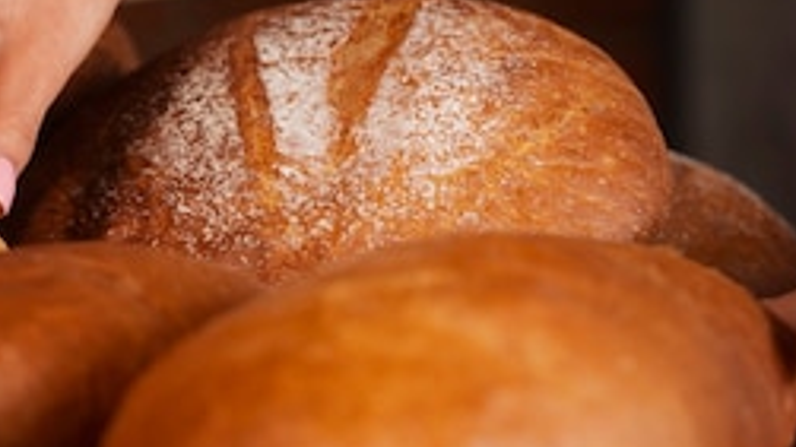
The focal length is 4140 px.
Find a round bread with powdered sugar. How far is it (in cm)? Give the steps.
Location: (353, 137)
Edge pixels: (36, 163), (651, 112)
Apparent size = sqrt((651 - 36)**2 + (163 - 112)**2) = 617 px
Physical size ~ 21.7 cm
Distance = focal length * physical size / apparent size = 4140 * 21.7 / 617 = 145.6 cm
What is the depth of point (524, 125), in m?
1.444
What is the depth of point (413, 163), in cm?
143.1
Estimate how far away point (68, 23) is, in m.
1.453
